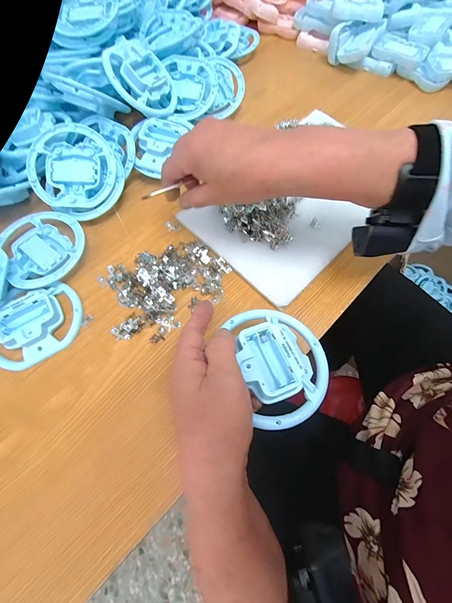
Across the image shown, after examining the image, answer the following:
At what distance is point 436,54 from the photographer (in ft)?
1.614

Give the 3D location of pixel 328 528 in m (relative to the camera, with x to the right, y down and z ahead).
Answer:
(0.076, 0.168, 0.211)

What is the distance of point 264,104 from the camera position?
1.690ft

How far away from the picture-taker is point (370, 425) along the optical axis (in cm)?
32.3

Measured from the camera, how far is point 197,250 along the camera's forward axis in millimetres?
338

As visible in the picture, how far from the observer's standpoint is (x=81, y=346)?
12.02 inches

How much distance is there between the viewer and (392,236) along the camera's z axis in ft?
0.861

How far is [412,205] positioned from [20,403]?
0.409 m

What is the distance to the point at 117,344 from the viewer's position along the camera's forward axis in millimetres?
306

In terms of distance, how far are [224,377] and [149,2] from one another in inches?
26.71

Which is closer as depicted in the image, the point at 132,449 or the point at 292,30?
the point at 132,449

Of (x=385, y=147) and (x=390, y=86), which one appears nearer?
(x=385, y=147)

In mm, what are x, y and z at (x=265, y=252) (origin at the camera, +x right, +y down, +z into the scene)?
(48, -59, 345)

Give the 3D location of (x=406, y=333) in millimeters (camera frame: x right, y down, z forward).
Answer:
(330, 59, 519)

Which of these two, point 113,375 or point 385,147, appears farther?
point 113,375

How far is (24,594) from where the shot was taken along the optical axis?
0.742 ft

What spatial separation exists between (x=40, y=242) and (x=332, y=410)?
24.20 inches

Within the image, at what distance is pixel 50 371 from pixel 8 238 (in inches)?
7.05

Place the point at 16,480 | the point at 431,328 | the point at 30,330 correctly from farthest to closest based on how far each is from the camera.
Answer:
the point at 431,328 > the point at 30,330 > the point at 16,480

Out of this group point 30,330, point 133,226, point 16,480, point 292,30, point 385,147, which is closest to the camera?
point 385,147

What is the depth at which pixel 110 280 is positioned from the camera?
33.5 centimetres

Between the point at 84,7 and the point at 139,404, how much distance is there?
1.929 ft

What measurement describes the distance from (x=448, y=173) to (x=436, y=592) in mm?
278
